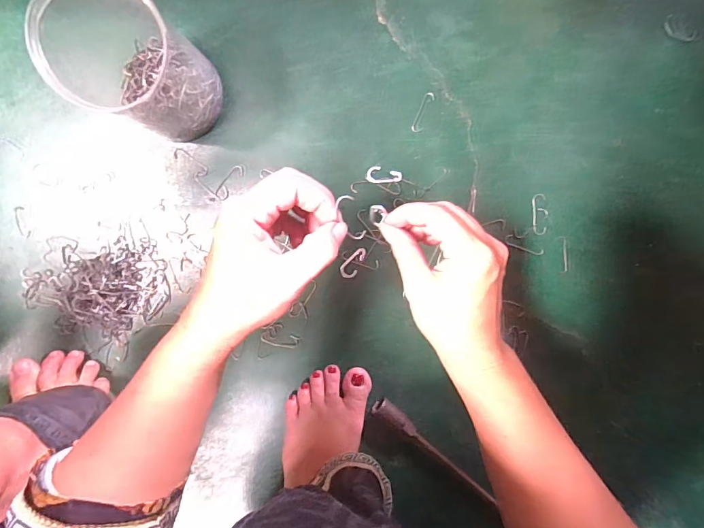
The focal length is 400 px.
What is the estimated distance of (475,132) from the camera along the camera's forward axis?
427 millimetres

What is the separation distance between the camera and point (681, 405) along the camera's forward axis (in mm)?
480

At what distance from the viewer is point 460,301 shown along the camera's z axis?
0.258 metres

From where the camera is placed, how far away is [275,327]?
1.488 ft

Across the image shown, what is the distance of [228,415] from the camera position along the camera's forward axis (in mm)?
471

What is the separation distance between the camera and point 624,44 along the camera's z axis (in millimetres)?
418

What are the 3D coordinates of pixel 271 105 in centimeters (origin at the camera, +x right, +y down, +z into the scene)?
(-8.8, -17.2, 43.8)

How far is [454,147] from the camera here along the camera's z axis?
1.410 feet

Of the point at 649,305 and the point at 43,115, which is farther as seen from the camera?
the point at 649,305

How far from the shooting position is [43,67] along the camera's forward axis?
30.3 cm

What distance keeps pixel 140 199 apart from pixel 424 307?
0.349 m

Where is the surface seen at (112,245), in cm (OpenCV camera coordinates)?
(-27.0, -2.0, 45.4)

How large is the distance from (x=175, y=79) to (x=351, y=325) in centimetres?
31.2

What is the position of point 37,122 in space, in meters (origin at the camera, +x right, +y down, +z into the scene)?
(-0.347, -0.155, 0.445)

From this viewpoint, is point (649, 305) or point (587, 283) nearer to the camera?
point (587, 283)

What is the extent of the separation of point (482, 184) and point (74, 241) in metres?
0.460

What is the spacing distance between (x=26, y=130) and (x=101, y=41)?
0.130 metres

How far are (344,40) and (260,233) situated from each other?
288mm

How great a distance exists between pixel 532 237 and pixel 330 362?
263mm

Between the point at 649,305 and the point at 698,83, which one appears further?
the point at 649,305

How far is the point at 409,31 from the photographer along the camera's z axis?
0.419 m
